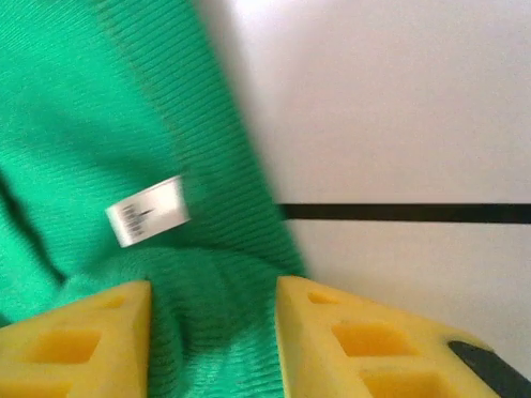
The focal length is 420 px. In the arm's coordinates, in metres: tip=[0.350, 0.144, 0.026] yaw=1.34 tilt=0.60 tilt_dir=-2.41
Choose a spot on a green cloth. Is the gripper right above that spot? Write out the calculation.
Green cloth: pixel (42, 77)
Going straight down, the gripper lands at: (218, 298)
Error right in the image: about -0.062 m
Error up in the image: about 0.051 m
Image right, in the arm's axes = (cos(yaw), sin(yaw)) = (cos(1.34), sin(1.34)) = (0.229, 0.973)
Image up, in the arm's axes = (-sin(yaw), cos(yaw)) = (-0.973, 0.229)
Move = error right * image right + error up * image up = -0.062 * (0.229, 0.973) + 0.051 * (-0.973, 0.229) = (-0.064, -0.049) m
New position = tip + move = (0.350, 0.144) + (-0.064, -0.049) = (0.286, 0.095) m
Length of the move = sqrt((-0.064)^2 + (-0.049)^2) = 0.081 m
Lined up (within 0.02 m)? 0.081 >= 0.02, so no
